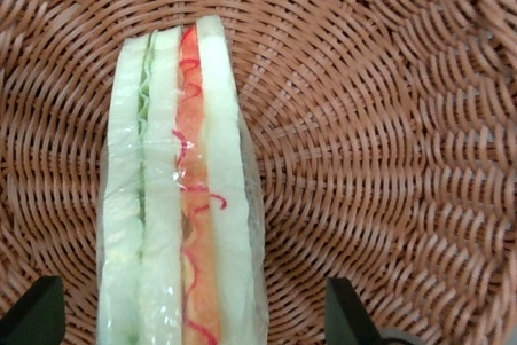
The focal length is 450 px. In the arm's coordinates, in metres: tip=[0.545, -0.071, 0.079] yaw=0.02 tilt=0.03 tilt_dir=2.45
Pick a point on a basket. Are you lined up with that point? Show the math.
Basket: pixel (412, 91)
Where the gripper would land: (198, 284)
Error right in the image ≈ 0.099 m
Error up in the image ≈ 0.069 m
Image right, in the arm's axes = (cos(yaw), sin(yaw)) = (cos(0.02), sin(0.02)) = (1.000, 0.020)
Image up, in the arm's axes = (-sin(yaw), cos(yaw)) = (-0.020, 1.000)
Move = error right · image right + error up · image up = 0.099 · (1.000, 0.020) + 0.069 · (-0.020, 1.000) = (0.098, 0.071) m
Target = tip + move = (0.545, -0.071) + (0.098, 0.071) = (0.643, 0.000) m
Length of the move = √(0.098² + 0.071²) = 0.121 m
Lined up (within 0.02 m)? 0.121 ≥ 0.02, so no
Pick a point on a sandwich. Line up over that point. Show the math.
Sandwich: pixel (180, 228)
Where the gripper would land: (198, 284)
Error right in the image ≈ -0.003 m
Error up in the image ≈ 0.029 m
Image right, in the arm's axes = (cos(yaw), sin(yaw)) = (cos(0.02), sin(0.02)) = (1.000, 0.020)
Image up, in the arm's axes = (-sin(yaw), cos(yaw)) = (-0.020, 1.000)
Move = error right · image right + error up · image up = -0.003 · (1.000, 0.020) + 0.029 · (-0.020, 1.000) = (-0.004, 0.029) m
Target = tip + move = (0.545, -0.071) + (-0.004, 0.029) = (0.541, -0.042) m
Length of the move = √((-0.004)² + 0.029²) = 0.029 m
Already lined up (within 0.02 m)? 0.029 ≥ 0.02, so no
